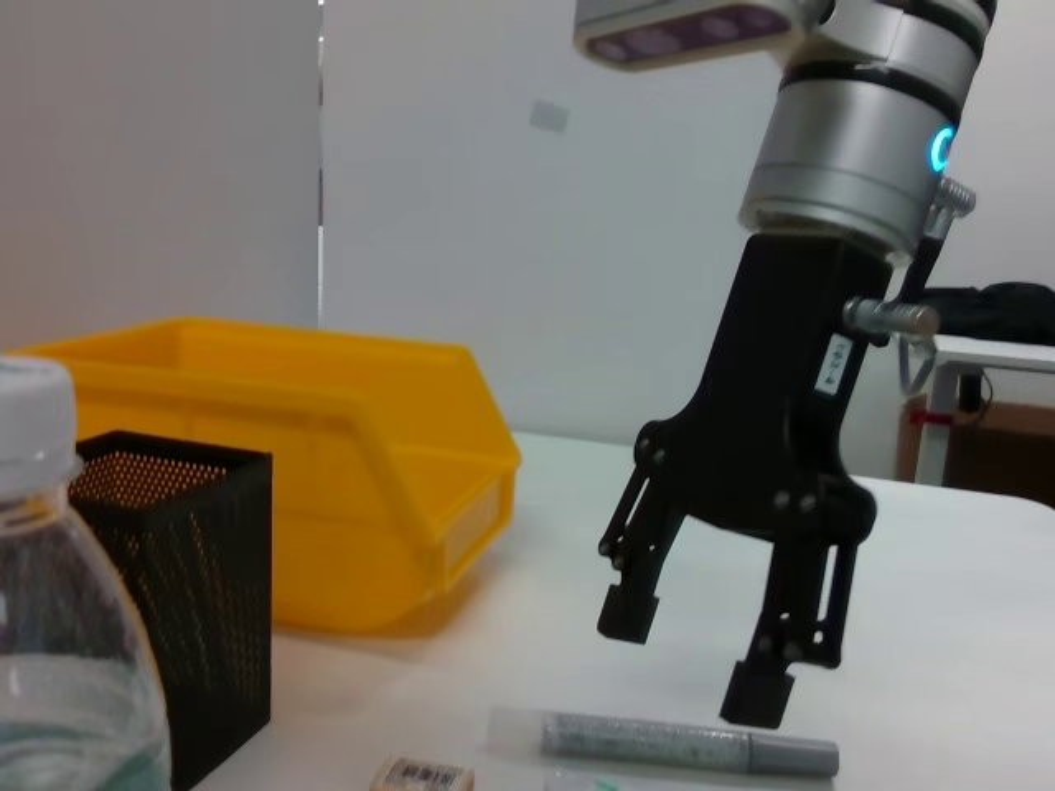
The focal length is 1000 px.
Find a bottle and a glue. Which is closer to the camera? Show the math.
Bottle: at (66, 627), depth: about 17.7 cm
Glue: at (660, 744), depth: about 36.8 cm
Compare the depths: 17.7 < 36.8
Answer: bottle
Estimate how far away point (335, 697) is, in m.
0.411
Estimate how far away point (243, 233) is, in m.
0.761
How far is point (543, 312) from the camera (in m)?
0.833
